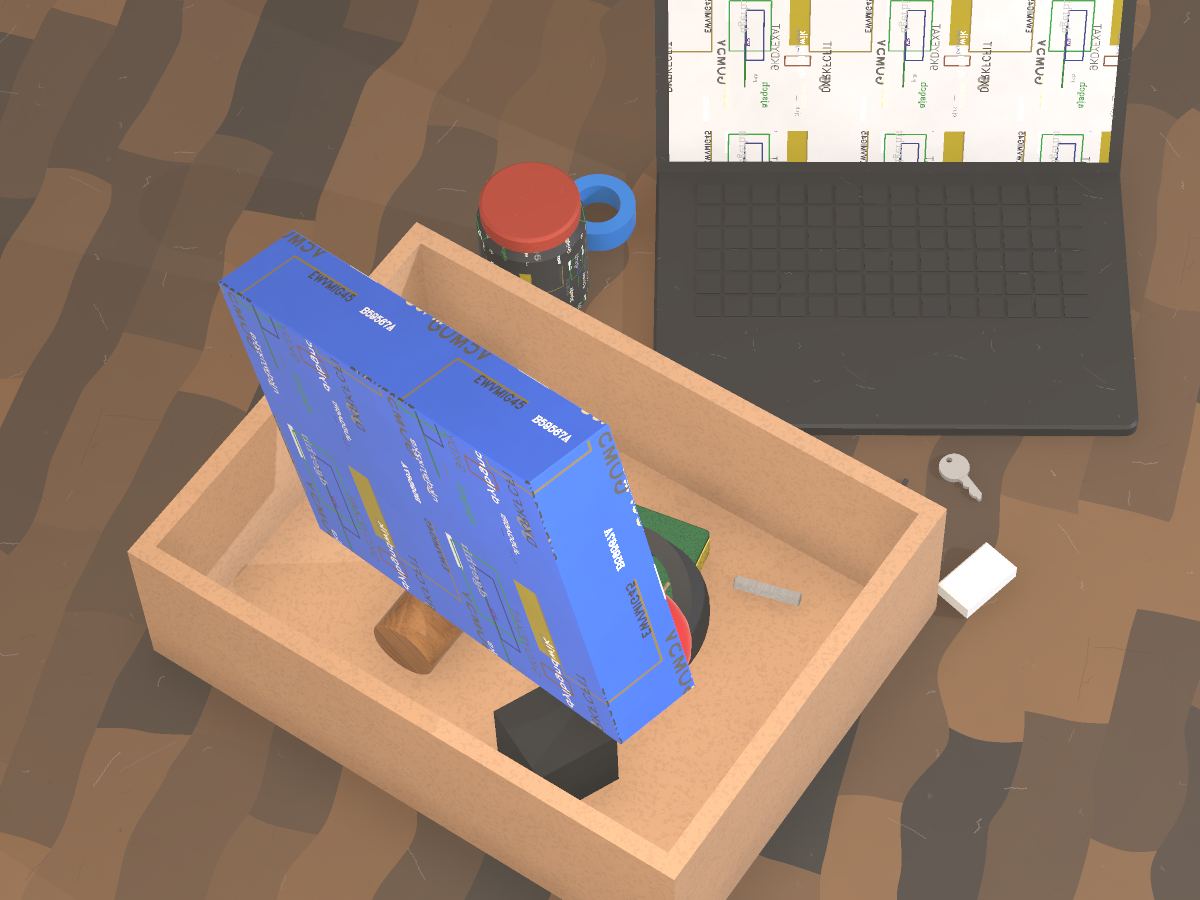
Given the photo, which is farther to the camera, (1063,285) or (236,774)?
(1063,285)

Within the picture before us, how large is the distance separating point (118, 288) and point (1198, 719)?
784 mm

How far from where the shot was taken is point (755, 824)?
205.2cm

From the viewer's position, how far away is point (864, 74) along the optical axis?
91.08 inches

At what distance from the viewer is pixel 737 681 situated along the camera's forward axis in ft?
7.077

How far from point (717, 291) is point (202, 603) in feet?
1.465

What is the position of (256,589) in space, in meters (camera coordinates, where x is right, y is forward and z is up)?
(-0.221, 2.204, -0.090)

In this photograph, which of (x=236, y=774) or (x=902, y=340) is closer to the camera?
(x=236, y=774)

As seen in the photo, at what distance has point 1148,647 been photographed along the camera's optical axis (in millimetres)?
2166

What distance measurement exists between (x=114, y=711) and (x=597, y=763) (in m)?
0.314

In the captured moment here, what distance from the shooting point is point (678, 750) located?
2131 mm

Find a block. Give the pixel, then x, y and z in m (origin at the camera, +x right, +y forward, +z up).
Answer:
(976, 580), at (0.240, 2.181, -0.083)

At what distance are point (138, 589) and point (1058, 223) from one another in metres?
0.681

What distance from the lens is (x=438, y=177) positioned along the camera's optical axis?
94.01 inches

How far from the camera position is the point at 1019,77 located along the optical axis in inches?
90.99

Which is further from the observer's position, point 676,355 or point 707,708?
point 676,355

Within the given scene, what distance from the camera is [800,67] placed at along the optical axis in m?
2.311

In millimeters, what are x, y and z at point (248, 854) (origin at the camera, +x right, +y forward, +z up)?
(-216, 2103, -249)

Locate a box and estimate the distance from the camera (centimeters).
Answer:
[462, 482], 188.2 centimeters
